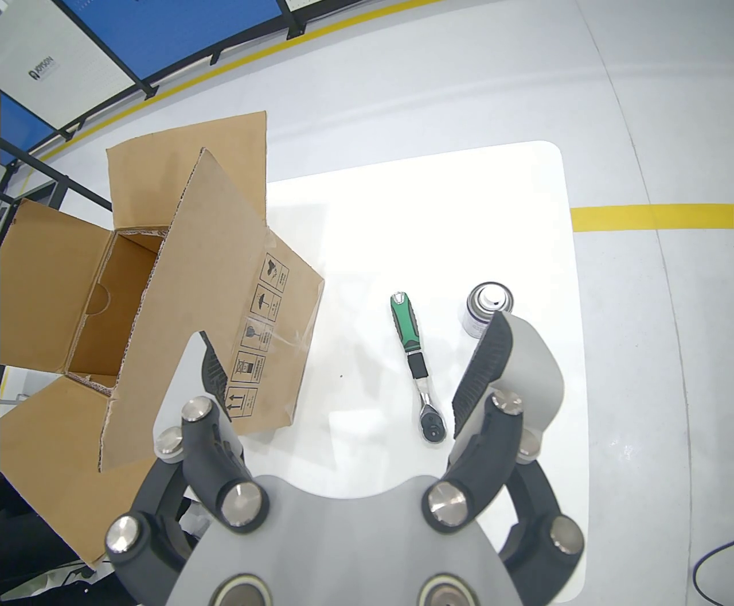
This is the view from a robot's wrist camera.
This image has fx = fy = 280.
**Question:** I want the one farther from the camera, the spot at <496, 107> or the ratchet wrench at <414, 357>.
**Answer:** spot at <496, 107>

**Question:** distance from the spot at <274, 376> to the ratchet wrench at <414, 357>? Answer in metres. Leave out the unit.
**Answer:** 0.180

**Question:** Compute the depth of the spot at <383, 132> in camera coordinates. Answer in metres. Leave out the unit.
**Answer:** 1.313

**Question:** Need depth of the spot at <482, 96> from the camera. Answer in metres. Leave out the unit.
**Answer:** 1.206

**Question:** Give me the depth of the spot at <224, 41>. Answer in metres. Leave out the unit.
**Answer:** 1.930

